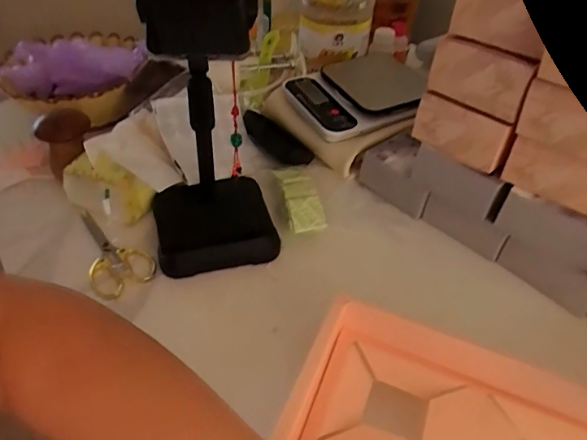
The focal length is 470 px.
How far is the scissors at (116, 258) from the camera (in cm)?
49.6
